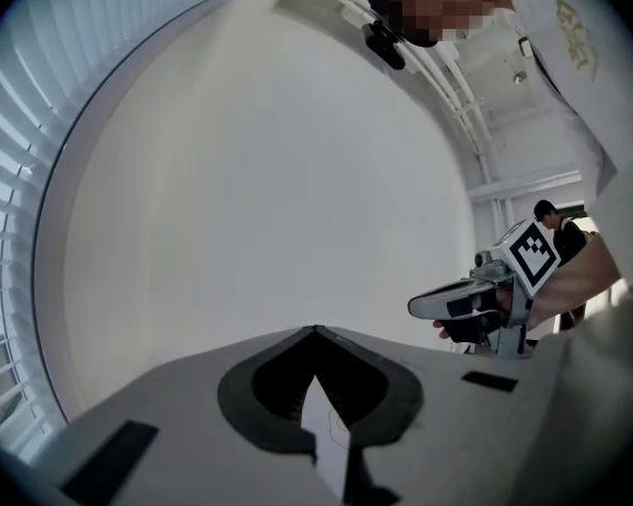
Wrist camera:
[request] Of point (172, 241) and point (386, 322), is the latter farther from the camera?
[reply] yes
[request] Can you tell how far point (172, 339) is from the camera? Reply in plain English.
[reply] Seen from the camera, point (172, 339) lies at a depth of 11.9 in.
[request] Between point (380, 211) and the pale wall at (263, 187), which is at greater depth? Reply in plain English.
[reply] Of point (380, 211) and the pale wall at (263, 187), the one with the larger depth is point (380, 211).
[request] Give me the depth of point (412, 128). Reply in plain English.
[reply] The camera is separated from point (412, 128) by 38.5 in.
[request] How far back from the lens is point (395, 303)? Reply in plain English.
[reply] From where the picture was taken, point (395, 303) is about 27.4 in away.
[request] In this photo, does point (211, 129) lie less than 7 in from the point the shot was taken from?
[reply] no
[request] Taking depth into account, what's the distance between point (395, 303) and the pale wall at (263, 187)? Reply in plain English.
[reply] As the crow flies, point (395, 303) to the pale wall at (263, 187) is 27.2 in.
